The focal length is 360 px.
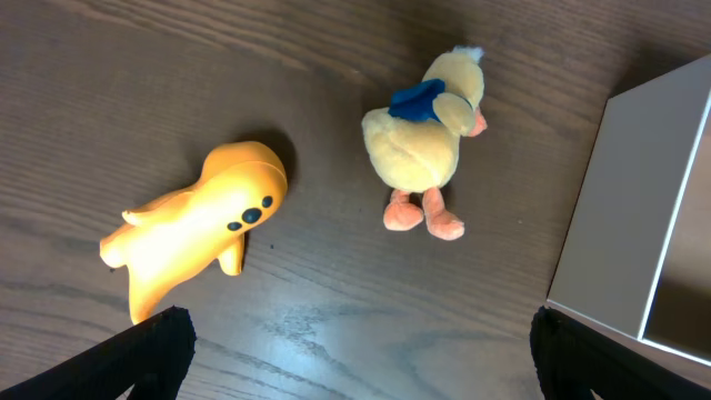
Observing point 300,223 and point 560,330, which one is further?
point 300,223

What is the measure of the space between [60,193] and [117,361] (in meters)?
0.317

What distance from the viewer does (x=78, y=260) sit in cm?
30.3

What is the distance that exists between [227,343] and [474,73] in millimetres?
293

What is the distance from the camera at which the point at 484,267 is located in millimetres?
310

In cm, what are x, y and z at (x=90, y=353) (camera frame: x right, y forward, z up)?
(-5.0, 6.7, -2.9)

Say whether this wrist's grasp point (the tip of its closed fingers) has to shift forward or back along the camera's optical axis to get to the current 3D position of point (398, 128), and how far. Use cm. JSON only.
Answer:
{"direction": "forward", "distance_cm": 15.5}

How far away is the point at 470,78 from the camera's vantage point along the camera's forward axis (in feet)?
0.855

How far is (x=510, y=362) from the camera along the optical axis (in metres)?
0.308

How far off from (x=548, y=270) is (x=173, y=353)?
30.7cm

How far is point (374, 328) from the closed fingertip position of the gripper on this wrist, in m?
0.225

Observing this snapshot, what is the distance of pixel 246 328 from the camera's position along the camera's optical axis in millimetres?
304

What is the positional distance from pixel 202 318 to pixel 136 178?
0.434 ft

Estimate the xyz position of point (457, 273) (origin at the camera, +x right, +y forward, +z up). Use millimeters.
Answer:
(85, 309, -63)

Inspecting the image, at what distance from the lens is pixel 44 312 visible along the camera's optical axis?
302 millimetres

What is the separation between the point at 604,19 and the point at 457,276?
0.264m

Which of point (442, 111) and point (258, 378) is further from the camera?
point (258, 378)

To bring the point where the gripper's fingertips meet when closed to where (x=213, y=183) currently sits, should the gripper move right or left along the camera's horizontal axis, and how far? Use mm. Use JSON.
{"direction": "left", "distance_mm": 97}

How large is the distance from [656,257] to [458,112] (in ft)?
0.491

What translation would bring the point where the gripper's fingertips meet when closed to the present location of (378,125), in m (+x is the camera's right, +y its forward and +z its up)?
(0.015, 0.154, 0.086)

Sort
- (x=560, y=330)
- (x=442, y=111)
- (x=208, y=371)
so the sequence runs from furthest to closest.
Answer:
1. (x=208, y=371)
2. (x=442, y=111)
3. (x=560, y=330)

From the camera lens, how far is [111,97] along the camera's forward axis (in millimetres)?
308

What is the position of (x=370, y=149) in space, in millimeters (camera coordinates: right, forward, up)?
(9, 258, 36)

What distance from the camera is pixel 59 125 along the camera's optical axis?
0.306 meters

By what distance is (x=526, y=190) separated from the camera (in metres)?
0.312

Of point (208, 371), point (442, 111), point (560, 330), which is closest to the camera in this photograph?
point (560, 330)
